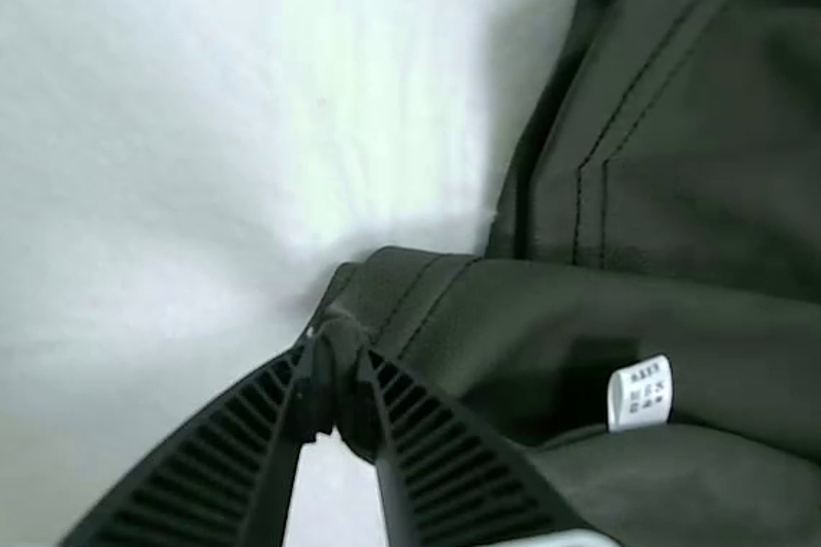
**Question:** To grasp the small white sewn-in label, what opening width is needed?
**Answer:** About 15 mm

**Question:** Tell me how far into the scene the small white sewn-in label sits, measured from the camera.
**Answer:** About 147 mm

